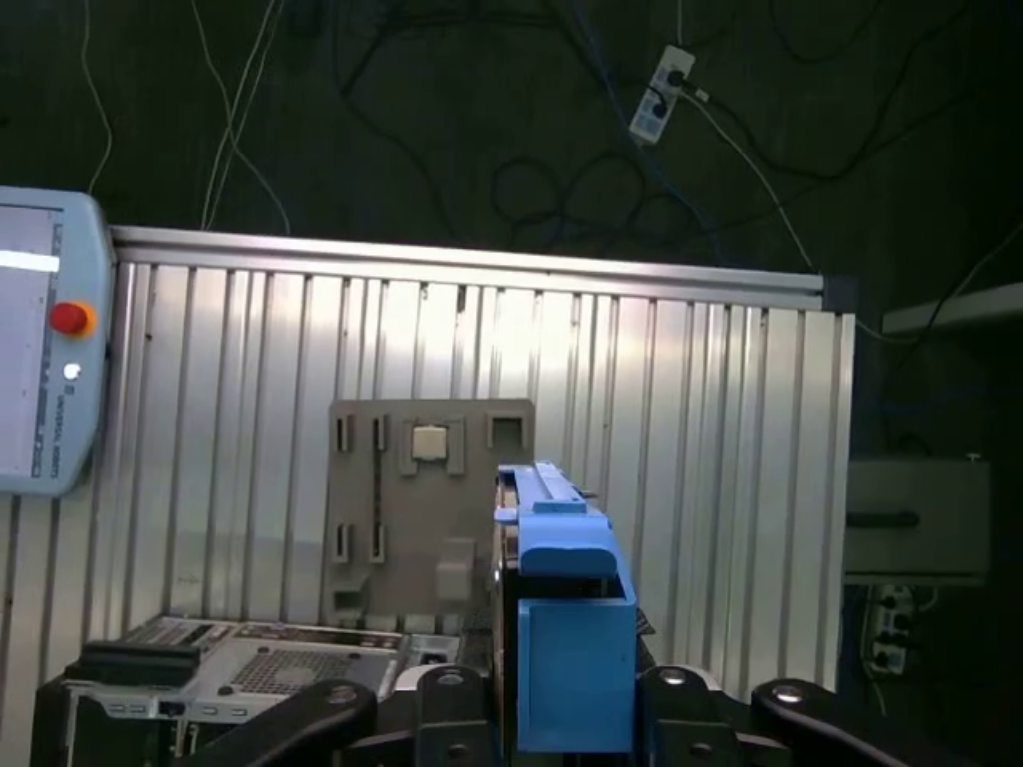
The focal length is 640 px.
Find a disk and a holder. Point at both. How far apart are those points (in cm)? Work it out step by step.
Disk: pixel (560, 639), depth ~ 11.6 cm
Holder: pixel (386, 510), depth ~ 64.1 cm
Difference across the image ~ 15.3 cm
Depth difference = 64.1 - 11.6 = 52.5 cm
Total distance = sqrt(difference across the image**2 + depth difference**2) = sqrt(15.3**2 + 52.5**2) = 54.7 cm
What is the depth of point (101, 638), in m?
0.636
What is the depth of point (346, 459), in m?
0.642
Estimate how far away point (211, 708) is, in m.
0.468
